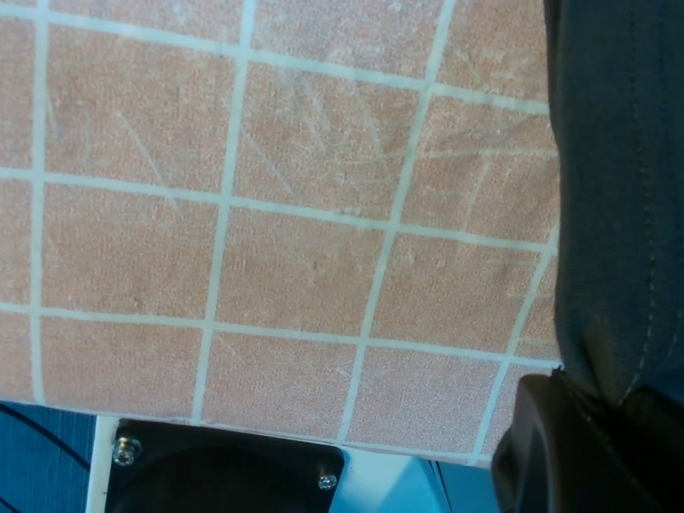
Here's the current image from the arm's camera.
How far does the tablecloth at 227,214 lie from the point of view of this shot? No need to be exact.
=> About 18cm.
camera distance: pixel 323,424 less than pixel 28,74? Write 1 for yes and 0 for no.
=> 0
How far is pixel 412,236 from me, looking through this camera? No need to be exact.
=> About 19cm.
From where the camera stands, is pixel 405,318 or pixel 333,102 closer?
=> Pixel 333,102.
Looking at this photo, what's the depth of pixel 122,390? No need to be exact.
=> About 21cm.
i need the depth for pixel 117,283
No need to be exact.
=> About 19cm.
Distance of the tablecloth at 227,214 relative to pixel 323,424? No need to be exact.
=> About 8cm.
